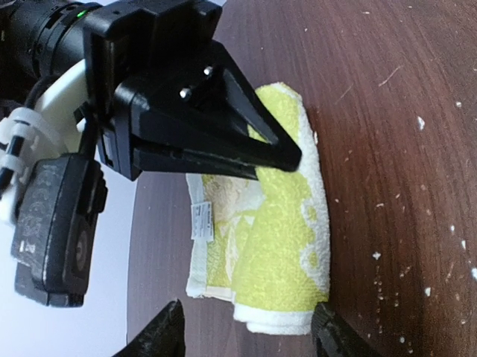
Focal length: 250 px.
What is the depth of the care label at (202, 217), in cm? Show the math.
Real size ≈ 3.1 cm
Opposite edges: (202, 202), (202, 240)
Size in the image = 240 - 202 = 38 px
Distance = focal length × real size / size in the image = 250 × 3.1 / 38 = 20.4 cm
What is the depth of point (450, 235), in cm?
7.3
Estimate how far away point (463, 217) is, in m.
0.070
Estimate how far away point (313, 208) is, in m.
0.111
